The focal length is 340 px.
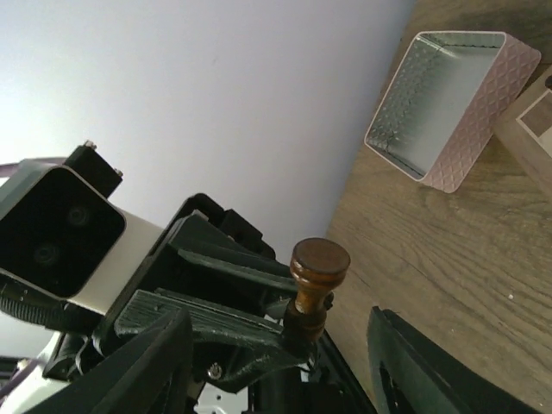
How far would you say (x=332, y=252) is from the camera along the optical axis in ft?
0.321

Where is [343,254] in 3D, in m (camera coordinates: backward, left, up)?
(-0.098, -0.020, -0.014)

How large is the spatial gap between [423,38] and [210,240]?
0.471 m

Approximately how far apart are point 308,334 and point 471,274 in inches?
12.55

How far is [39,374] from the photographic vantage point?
0.296m

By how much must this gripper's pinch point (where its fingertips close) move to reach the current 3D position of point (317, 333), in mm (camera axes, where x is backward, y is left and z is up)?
(-10, -12, -5)

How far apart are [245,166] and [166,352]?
1.973 feet

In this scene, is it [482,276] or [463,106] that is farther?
[463,106]

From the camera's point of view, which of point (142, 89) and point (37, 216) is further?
point (142, 89)

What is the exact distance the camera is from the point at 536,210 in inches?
12.14

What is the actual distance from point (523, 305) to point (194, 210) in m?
0.301

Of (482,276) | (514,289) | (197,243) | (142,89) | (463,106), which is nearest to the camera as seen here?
(197,243)

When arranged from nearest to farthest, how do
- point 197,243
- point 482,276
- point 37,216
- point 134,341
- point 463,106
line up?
1. point 134,341
2. point 37,216
3. point 197,243
4. point 482,276
5. point 463,106

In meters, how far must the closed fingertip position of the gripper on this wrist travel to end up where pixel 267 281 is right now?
0.028

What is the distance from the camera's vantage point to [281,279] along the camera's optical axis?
0.118m

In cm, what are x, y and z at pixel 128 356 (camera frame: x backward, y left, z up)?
(-6.6, 2.9, -3.0)

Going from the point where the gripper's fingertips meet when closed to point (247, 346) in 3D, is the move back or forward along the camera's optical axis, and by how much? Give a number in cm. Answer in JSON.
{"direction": "forward", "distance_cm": 2.0}

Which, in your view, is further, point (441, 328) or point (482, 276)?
point (441, 328)

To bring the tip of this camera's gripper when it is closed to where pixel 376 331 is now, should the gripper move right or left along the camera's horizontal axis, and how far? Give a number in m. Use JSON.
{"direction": "right", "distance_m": 0.027}

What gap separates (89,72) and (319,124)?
423mm

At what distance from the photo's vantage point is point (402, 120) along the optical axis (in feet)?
1.734

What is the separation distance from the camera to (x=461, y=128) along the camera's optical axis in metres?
0.361

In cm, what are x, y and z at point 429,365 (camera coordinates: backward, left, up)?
(-6.3, -2.9, -3.0)

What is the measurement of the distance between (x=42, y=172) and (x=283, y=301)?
110mm

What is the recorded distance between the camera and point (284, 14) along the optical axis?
1.996 ft

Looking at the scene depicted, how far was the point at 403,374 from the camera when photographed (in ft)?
0.250

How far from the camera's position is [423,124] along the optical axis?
482 millimetres
